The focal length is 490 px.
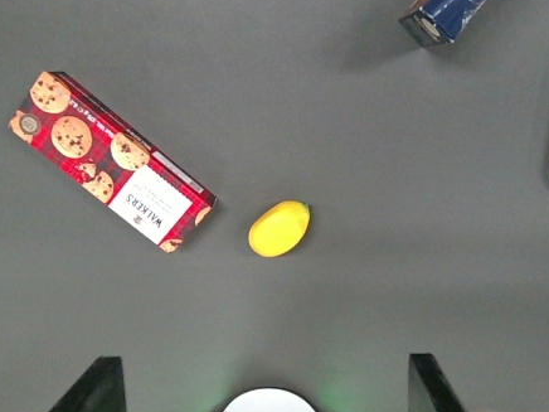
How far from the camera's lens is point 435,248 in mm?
602

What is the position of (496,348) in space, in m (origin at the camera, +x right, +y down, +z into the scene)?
(0.297, 0.190, 0.638)

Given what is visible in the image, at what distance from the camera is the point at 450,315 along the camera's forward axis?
62.9cm

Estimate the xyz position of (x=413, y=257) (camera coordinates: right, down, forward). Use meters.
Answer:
(0.176, 0.065, 0.608)

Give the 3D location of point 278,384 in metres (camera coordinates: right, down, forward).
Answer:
(0.007, 0.248, 0.682)

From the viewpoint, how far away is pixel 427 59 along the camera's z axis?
0.535 meters

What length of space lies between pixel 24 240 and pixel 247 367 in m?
0.336

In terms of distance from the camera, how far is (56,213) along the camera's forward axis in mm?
624

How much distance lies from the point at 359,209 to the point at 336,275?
0.092 metres

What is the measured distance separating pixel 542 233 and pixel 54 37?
0.619m

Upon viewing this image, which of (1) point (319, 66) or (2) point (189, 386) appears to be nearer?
(1) point (319, 66)

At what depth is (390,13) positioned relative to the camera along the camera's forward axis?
0.523 meters

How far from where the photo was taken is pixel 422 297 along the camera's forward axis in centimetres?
62.5

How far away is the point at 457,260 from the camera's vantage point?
60.5cm

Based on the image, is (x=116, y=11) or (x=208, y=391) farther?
(x=208, y=391)

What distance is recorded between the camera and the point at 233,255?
2.058ft

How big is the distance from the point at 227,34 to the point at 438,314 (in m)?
0.434

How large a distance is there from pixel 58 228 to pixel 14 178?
80 millimetres

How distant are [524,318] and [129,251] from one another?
521 millimetres

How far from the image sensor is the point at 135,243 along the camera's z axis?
0.633 meters
